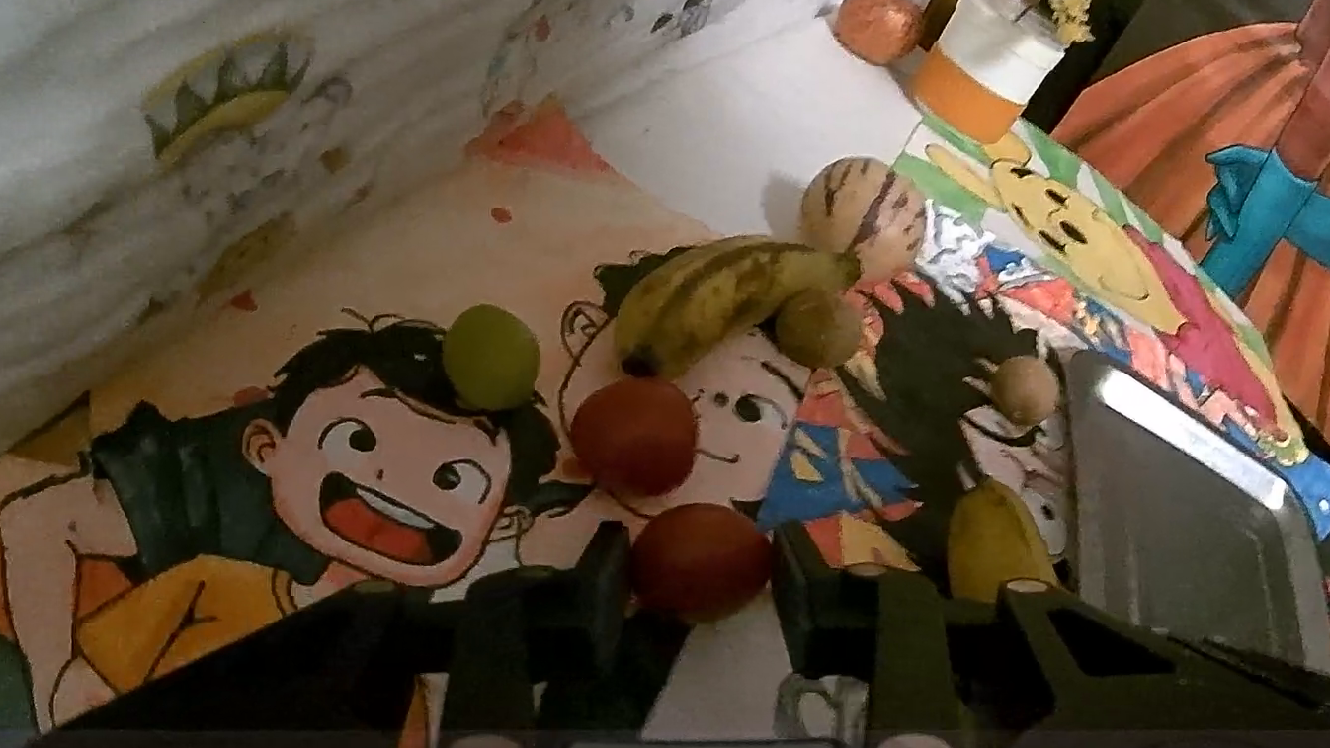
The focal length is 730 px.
Shove the green fruit near <492, 354> toward the pale round fruit near <860, 207>: does it go left or right in this picture?
Options: right | left
right
From the camera's view, to catch the pale round fruit near <860, 207> before it topples sideways into the green fruit near <492, 354>, put the support on its left or right side?
Options: right | left
left
Suppose I mirror this picture across its vertical axis. Would the metal tray near <1189, 541> then appear on the right or left?
Options: right | left
left
Sweeping sideways from the photo's centre, which direction gets you to the edge without ever passing the metal tray near <1189, 541>, left or right?
Options: right | left
left
